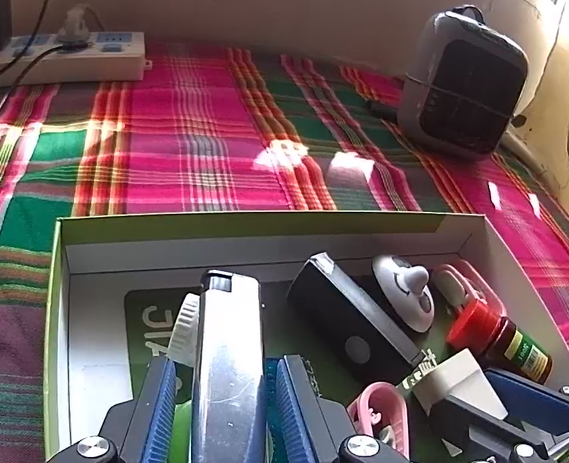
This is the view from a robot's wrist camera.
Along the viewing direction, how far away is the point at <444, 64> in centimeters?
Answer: 32.3 cm
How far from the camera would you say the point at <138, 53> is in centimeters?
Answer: 31.9 cm
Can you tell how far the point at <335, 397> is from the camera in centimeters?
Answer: 16.4 cm
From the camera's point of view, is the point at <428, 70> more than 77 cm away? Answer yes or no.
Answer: no
